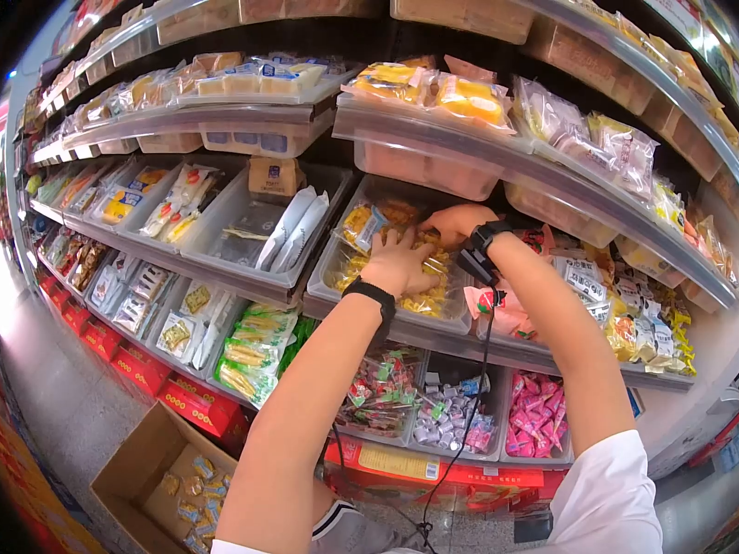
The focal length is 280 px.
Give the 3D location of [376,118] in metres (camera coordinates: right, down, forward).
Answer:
(0.006, -0.193, 0.308)

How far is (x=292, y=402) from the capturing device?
0.675ft

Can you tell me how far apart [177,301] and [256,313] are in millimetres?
296

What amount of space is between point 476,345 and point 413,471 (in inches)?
16.40

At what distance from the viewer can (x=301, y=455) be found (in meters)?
0.19

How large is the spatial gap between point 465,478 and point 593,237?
2.176ft

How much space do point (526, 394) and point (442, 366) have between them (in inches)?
10.01

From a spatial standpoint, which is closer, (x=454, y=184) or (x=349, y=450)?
(x=454, y=184)

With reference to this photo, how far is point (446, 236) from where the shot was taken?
44.8cm

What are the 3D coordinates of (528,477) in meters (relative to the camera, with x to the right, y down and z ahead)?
(0.443, 0.572, 0.559)

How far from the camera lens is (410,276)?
39.0 centimetres

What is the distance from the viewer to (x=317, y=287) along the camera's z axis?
1.343 ft

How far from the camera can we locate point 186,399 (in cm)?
71.8

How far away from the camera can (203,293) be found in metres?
0.76

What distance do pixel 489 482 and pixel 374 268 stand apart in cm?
67.7

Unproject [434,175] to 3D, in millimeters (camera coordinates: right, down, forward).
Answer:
(88, -142, 368)

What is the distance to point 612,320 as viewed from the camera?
1.163ft

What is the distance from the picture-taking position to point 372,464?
0.57 m

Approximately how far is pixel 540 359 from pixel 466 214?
255 mm
